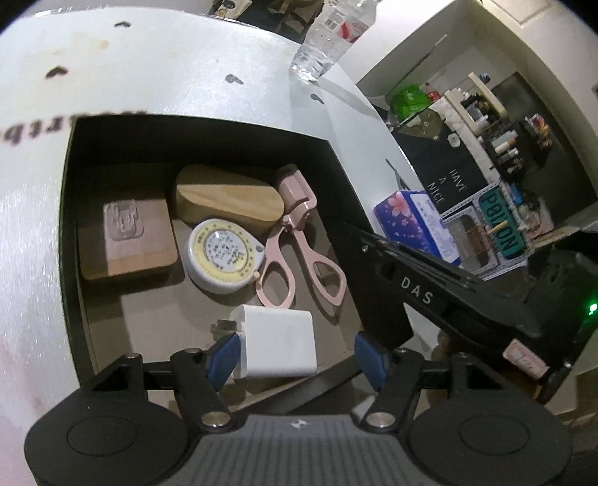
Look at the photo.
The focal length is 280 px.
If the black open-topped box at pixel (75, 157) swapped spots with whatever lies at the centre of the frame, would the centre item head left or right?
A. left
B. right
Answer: A
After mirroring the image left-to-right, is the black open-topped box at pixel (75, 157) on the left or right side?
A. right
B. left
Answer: A
